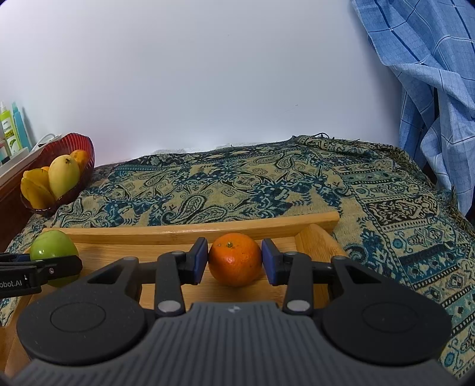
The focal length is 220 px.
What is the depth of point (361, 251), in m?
0.178
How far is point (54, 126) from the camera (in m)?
0.527
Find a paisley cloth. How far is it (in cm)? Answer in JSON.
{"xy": [238, 184], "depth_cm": 31.4}
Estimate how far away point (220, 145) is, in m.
0.542
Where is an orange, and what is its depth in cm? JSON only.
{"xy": [235, 259], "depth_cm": 13.5}
